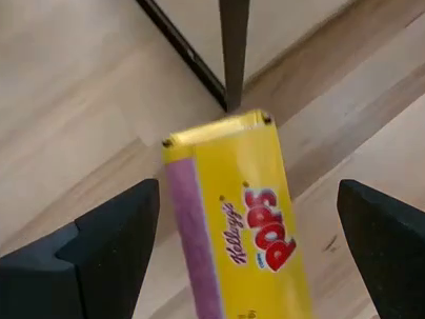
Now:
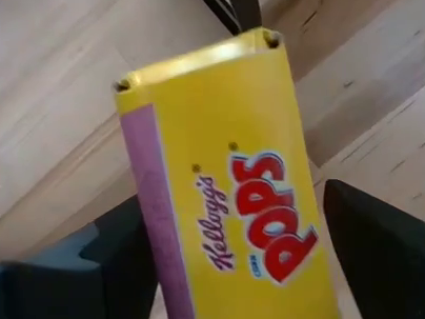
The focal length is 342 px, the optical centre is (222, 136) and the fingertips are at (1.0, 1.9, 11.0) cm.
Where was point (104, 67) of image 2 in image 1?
[101, 119]
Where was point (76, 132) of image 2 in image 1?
[73, 174]
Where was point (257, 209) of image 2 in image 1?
[261, 224]
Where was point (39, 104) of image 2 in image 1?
[38, 149]
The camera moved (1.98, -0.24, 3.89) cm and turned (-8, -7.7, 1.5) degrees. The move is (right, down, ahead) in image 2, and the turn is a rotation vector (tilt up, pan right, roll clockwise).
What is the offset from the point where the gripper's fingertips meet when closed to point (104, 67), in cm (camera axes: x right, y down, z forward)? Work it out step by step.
Match in image 1: (101, 119)
Lens distortion: small
With the camera's turn undone = (101, 119) rotated by (8, 7.7, -1.5) degrees = (148, 75)
Disparity in x = 148 - 104 = 44 px
Pixels from centre = 148 - 222 = -74 px
Depth = (focal length * move right - pixels from centre * move ahead) / disparity = (342 * 1.98 - (-74) * 3.89) / 44 = (677.16 - (-287.86)) / 44 = 965.02 / 44 = 21.9 cm
Right of the camera = (x - centre x) * depth / focal length = (104 - 222) * 21.9 / 342 = -7.6 cm
Down from the camera = (y - centre y) * depth / focal length = (67 - 136) * 21.9 / 342 = -4.4 cm
From the fingertips = (right, down, depth) - fingertips = (-7.6, -4.4, 21.9) - (1.0, 1.9, 11.0) = (-8.6, -6.3, 10.9) cm
Between the fingers? no
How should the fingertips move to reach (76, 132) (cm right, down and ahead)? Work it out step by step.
Match in image 1: (73, 174)
Lens distortion: small
With the camera's turn undone = (73, 174) rotated by (8, 7.7, -1.5) degrees = (126, 128)
Disparity in x = 126 - 76 = 50 px
Pixels from centre = 126 - 222 = -96 px
Depth = (focal length * move right - pixels from centre * move ahead) / disparity = (342 * 1.98 - (-96) * 3.89) / 50 = (677.16 - (-373.44)) / 50 = 1050.6 / 50 = 21.0 cm
Right of the camera = (x - centre x) * depth / focal length = (76 - 222) * 21.0 / 342 = -9.0 cm
Down from the camera = (y - centre y) * depth / focal length = (132 - 136) * 21.0 / 342 = -0.2 cm
From the fingertips = (right, down, depth) - fingertips = (-9.0, -0.2, 21.0) - (1.0, 1.9, 11.0) = (-10.0, -2.1, 10.0) cm
Between the fingers? no
